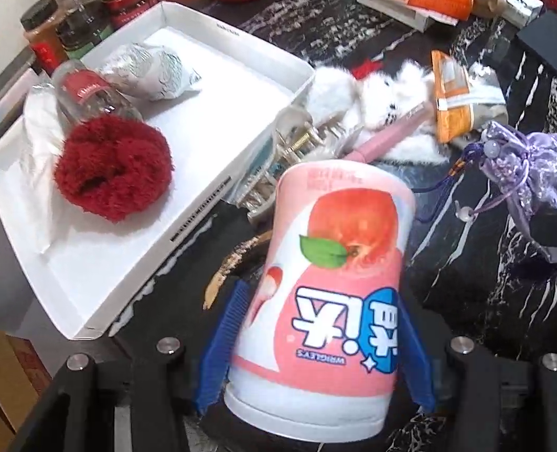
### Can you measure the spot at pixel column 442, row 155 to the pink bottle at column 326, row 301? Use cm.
24.6 cm

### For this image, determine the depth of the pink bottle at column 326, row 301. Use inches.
3.3 in

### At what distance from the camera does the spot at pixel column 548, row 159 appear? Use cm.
10.2 cm

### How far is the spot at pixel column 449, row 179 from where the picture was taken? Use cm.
26.6 cm

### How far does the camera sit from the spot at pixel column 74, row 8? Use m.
0.300 m

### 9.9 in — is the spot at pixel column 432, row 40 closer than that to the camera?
No

